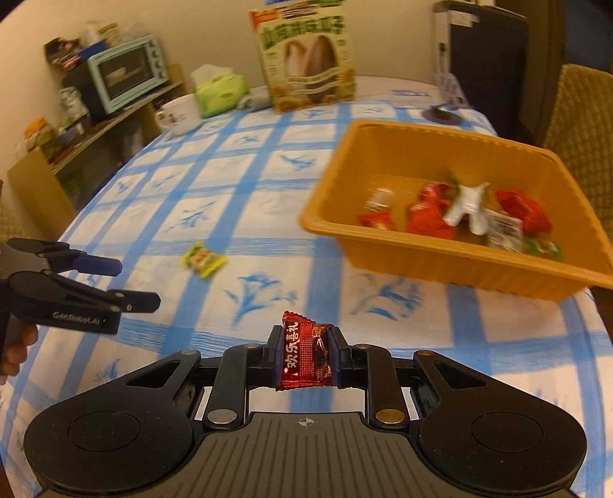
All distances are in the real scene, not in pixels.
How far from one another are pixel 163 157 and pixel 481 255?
0.58 m

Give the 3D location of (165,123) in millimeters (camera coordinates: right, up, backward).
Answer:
(-336, 338, -565)

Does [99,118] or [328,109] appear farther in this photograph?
[99,118]

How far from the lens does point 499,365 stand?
0.17 meters

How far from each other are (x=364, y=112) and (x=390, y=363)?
550 mm

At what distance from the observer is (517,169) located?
26.8 cm

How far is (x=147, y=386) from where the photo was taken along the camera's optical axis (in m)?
0.07

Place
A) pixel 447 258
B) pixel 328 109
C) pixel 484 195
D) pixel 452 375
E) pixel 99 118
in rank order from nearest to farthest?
1. pixel 452 375
2. pixel 447 258
3. pixel 484 195
4. pixel 328 109
5. pixel 99 118

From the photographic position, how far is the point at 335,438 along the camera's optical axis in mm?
51

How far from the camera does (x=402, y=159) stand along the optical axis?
12.64 inches

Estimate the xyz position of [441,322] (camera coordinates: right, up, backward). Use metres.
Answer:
(0.105, -0.045, -0.203)

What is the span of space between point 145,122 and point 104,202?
888 mm

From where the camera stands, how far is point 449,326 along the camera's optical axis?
199 mm

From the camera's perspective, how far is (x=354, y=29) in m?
0.88

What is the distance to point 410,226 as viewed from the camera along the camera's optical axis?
0.25 metres

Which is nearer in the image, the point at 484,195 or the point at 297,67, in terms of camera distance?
the point at 484,195

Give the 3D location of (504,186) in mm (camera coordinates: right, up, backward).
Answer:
(247, 98, -287)

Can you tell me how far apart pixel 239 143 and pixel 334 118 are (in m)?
0.19

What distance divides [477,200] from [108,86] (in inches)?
53.06

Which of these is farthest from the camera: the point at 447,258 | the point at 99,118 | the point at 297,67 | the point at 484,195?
the point at 99,118

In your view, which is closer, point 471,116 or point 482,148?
point 482,148

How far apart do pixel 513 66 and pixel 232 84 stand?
0.90 meters

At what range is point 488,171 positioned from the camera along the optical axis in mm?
286
